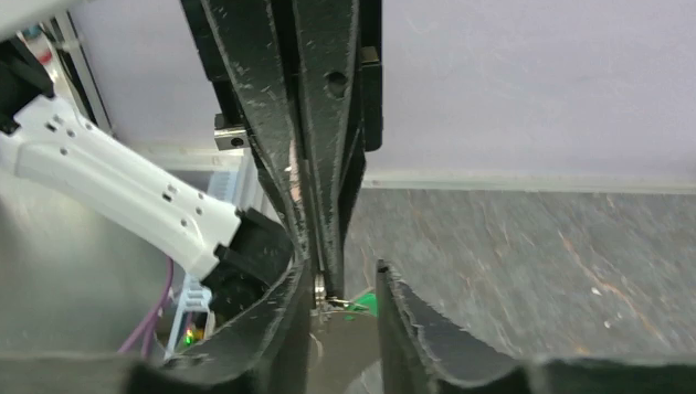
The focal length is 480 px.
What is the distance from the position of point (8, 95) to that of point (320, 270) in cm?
33.1

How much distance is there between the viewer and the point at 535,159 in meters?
0.784

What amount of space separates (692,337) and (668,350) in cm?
4.1

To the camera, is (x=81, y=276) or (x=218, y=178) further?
(x=218, y=178)

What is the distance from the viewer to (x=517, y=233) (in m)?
0.659

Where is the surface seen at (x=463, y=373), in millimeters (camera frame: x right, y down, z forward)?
(17, 26, 68)

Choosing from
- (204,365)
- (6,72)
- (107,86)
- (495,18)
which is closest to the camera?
(204,365)

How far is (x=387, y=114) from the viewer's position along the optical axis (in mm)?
722

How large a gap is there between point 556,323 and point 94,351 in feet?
1.709

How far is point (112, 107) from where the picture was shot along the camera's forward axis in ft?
2.300

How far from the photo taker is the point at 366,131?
0.721 feet

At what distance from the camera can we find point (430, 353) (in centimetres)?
7.8

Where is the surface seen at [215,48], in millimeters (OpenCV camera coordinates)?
(-48, -54, 177)

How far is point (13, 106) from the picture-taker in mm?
368

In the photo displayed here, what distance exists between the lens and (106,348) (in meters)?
0.505

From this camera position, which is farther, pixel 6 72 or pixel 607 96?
pixel 607 96

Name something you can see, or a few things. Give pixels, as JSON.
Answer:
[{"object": "small ring", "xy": [322, 288]}, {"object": "green key", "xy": [365, 301]}]

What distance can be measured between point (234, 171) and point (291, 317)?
635 mm
